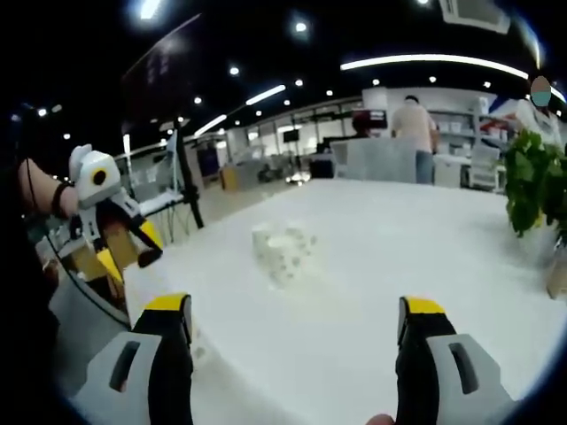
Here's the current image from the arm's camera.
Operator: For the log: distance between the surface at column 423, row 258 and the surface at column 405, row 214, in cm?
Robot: Around 24.8 cm, point to point.
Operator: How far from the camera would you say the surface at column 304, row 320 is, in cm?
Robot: That's 25.2 cm.
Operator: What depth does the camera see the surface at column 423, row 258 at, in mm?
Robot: 323 mm or so.
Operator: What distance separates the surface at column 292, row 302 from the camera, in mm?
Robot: Roughly 292 mm.
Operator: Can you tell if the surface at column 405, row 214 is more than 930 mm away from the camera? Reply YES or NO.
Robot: NO
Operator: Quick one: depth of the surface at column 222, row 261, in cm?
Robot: The depth is 44.1 cm.
